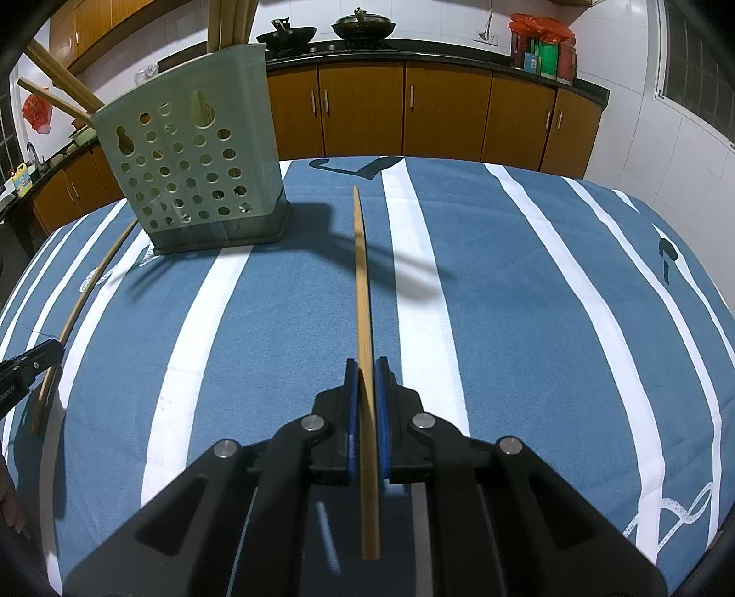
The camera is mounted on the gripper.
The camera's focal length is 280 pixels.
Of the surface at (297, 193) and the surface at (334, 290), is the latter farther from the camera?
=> Nope.
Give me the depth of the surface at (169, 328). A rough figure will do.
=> 148 millimeters.
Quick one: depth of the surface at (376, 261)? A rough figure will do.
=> 183 millimeters.
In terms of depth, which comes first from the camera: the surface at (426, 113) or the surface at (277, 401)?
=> The surface at (277, 401).
